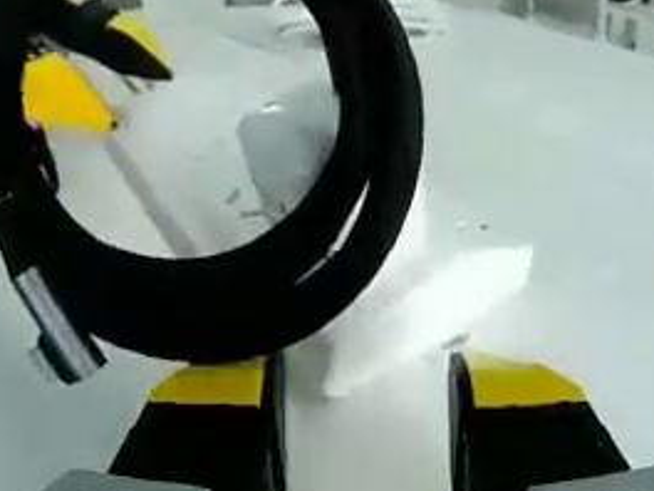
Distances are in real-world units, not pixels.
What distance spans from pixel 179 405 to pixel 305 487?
55 millimetres

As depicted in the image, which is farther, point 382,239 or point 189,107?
point 189,107

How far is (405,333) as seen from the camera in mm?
154

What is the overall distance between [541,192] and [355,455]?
0.20 metres

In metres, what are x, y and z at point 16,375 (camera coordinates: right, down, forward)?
(-0.094, 0.044, 0.138)

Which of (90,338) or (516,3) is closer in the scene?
(90,338)

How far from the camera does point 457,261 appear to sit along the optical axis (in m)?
0.16

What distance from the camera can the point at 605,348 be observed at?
0.577 ft

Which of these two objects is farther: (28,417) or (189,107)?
(189,107)

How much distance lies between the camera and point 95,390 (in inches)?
5.60

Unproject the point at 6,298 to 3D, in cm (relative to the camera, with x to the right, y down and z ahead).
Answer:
(-11.4, 2.5, 16.4)

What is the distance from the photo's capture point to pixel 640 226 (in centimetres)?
24.9

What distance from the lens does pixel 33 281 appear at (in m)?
0.10

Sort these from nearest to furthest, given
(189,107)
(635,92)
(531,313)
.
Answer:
(531,313), (189,107), (635,92)

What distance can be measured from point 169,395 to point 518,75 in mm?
512

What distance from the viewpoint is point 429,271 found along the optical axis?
5.98 inches

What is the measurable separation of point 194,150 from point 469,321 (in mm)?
137

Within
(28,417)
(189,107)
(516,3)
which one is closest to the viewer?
(28,417)

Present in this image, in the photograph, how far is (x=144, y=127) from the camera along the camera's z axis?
254mm

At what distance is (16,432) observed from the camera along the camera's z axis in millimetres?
121

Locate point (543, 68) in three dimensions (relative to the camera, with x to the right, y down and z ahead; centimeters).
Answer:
(25.1, -19.8, 54.8)

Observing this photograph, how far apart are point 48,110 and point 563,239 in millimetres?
251

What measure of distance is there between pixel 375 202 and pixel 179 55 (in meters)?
0.42
